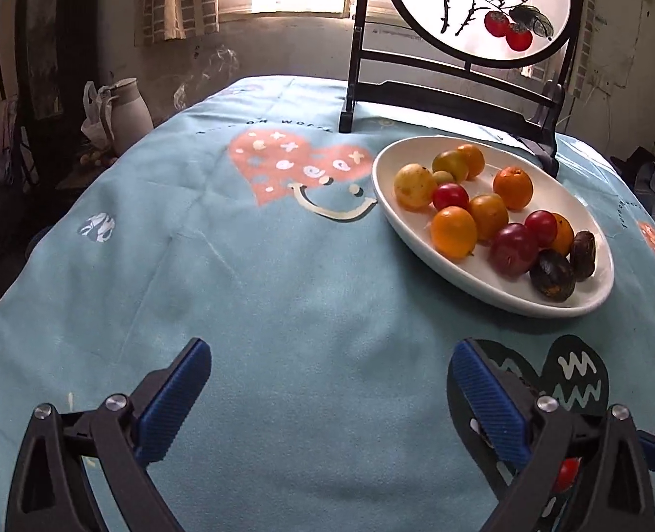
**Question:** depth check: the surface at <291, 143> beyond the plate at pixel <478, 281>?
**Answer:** Yes

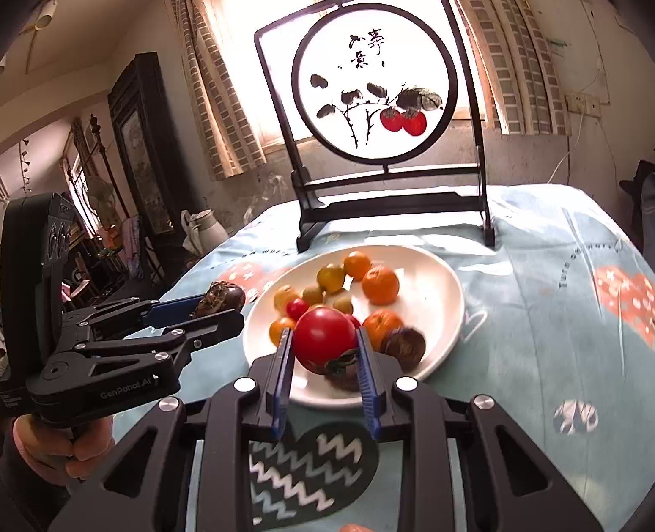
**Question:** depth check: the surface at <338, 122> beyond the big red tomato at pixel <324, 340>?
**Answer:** Yes

